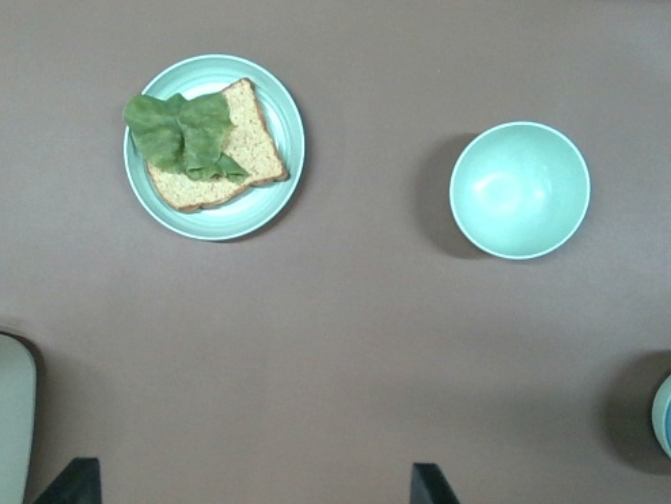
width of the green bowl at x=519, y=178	13 centimeters
